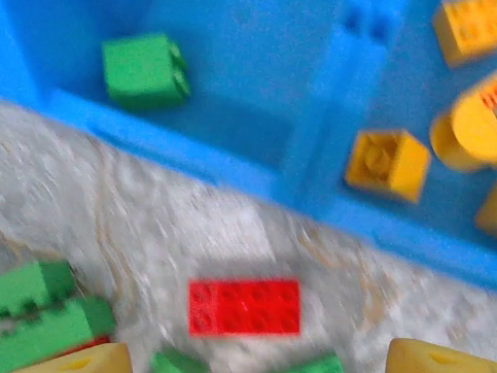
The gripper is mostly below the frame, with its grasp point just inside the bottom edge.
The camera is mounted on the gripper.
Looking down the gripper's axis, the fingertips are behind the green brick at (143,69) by 17 centimetres.
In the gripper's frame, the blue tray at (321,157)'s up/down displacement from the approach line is 2 centimetres up.
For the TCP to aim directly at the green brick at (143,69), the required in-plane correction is 6 centimetres to the left and 5 centimetres up.
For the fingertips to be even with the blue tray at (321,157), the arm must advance 9 centimetres.
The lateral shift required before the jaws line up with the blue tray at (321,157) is 3 centimetres to the right.
